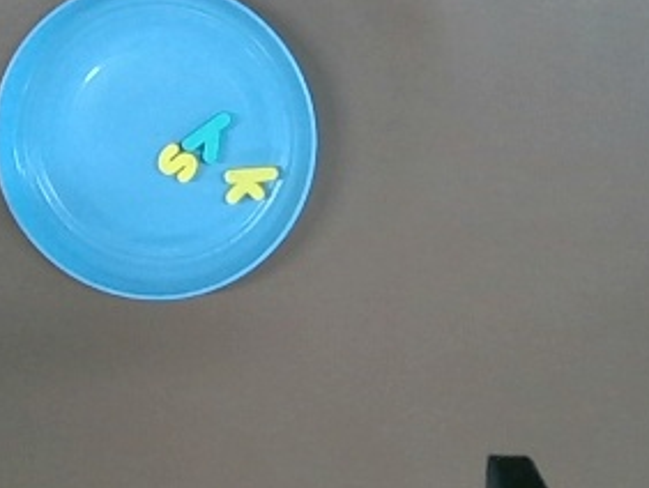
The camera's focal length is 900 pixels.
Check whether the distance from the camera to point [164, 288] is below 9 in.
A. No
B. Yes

A

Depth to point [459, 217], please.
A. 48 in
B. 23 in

B

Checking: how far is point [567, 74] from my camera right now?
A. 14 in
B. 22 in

B

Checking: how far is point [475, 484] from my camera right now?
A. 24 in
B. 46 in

A

